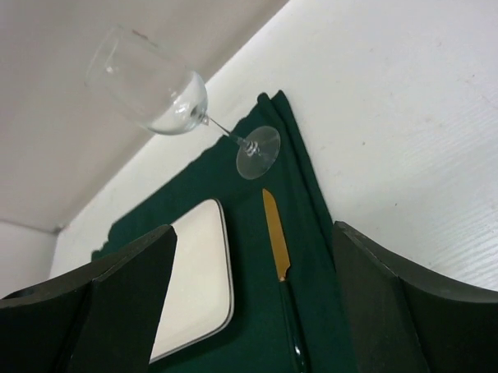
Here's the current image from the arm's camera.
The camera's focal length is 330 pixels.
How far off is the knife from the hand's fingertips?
around 0.166 m
